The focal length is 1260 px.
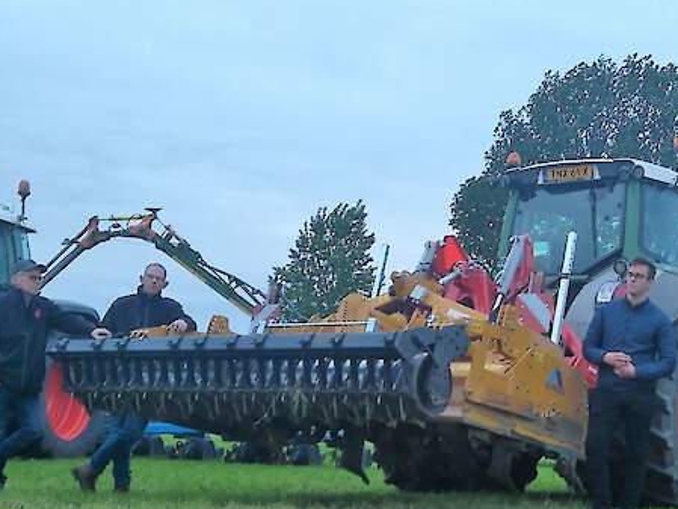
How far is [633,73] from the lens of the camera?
39805mm

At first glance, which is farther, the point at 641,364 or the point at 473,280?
the point at 473,280

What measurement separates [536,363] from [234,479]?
441 cm

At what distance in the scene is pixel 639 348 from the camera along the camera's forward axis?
739 centimetres

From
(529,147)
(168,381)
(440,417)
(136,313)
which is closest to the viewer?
(440,417)

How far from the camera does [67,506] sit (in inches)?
293

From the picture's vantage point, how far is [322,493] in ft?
31.3

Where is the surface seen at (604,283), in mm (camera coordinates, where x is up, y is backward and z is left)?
(-211, -9350, -1993)

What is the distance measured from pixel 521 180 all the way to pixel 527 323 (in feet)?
6.75

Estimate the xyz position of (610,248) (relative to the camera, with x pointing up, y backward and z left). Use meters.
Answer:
(0.05, -9.88, -2.15)

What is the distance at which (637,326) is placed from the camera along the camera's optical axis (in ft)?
24.4

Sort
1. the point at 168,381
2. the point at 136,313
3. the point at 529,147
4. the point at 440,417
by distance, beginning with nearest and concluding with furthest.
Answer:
the point at 440,417
the point at 168,381
the point at 136,313
the point at 529,147

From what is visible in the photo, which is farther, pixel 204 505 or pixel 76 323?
pixel 76 323

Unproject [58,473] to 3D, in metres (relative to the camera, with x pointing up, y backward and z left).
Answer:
(-1.92, -11.35, 2.44)

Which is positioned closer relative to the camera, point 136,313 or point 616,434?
point 616,434

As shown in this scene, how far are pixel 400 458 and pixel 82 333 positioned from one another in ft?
8.59

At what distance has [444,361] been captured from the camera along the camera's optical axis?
23.1 feet

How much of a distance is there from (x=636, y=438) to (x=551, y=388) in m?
0.64

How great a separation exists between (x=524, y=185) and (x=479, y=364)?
11.7ft

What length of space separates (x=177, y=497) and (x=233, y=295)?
6588 millimetres

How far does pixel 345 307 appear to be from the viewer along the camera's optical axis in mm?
8677

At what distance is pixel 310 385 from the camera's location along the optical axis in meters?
7.48

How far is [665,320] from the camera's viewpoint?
742 cm
